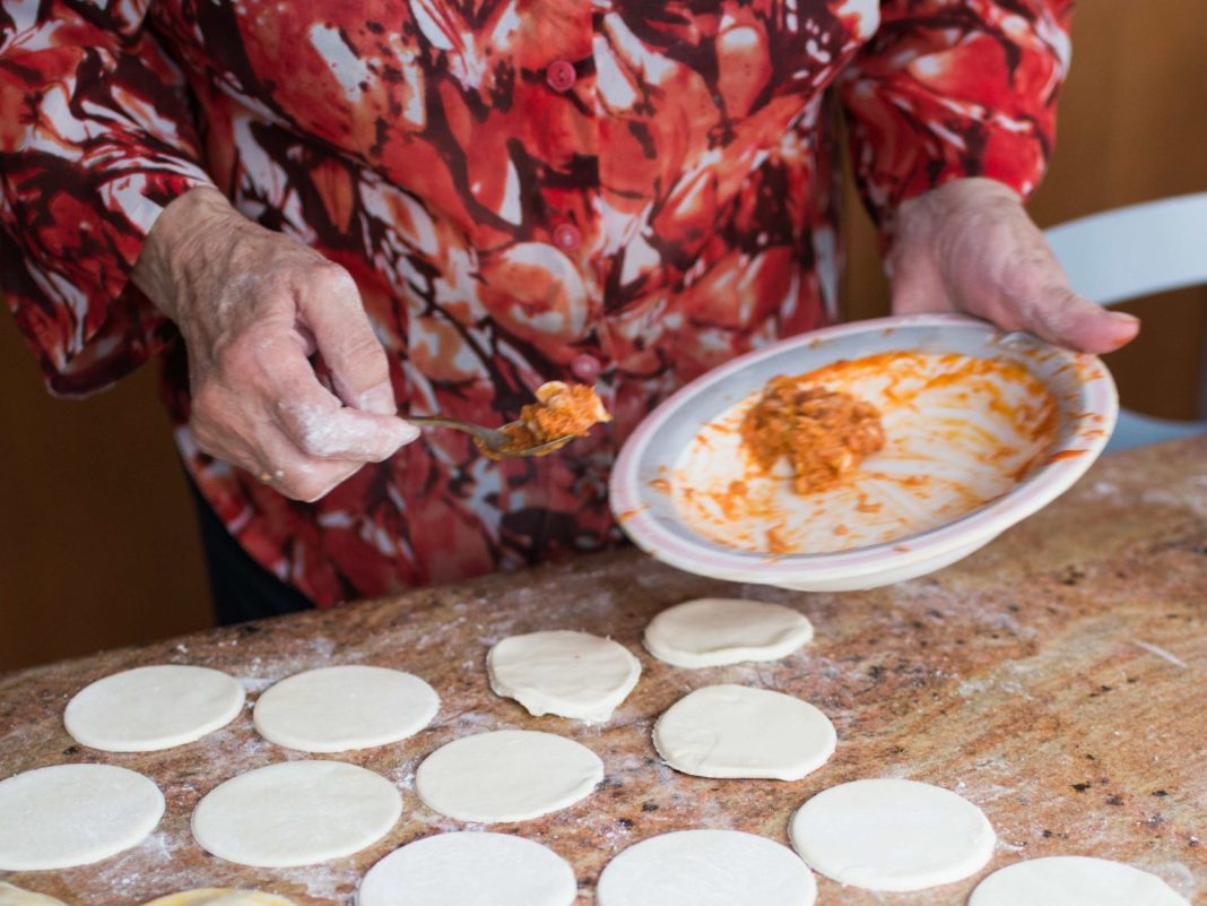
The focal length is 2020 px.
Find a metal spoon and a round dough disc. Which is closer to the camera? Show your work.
Metal spoon: pixel (493, 437), depth ≈ 91.4 cm
Round dough disc: pixel (297, 814), depth ≈ 79.6 cm
Compare the depths: 79.6 < 91.4
Answer: round dough disc
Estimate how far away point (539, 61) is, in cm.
88.5
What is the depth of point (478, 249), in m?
0.921
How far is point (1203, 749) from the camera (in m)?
0.817
